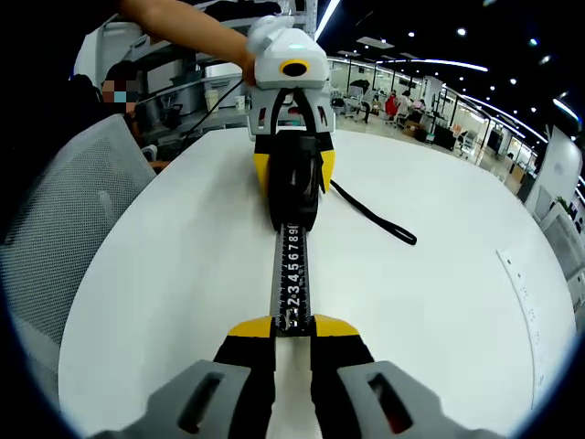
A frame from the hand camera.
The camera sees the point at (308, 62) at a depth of 13 centimetres.
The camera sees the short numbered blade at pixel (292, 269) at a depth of 15 centimetres.
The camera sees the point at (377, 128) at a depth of 349 centimetres.
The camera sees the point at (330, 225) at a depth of 20 centimetres.
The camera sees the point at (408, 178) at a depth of 30 centimetres.
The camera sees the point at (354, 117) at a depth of 387 centimetres.
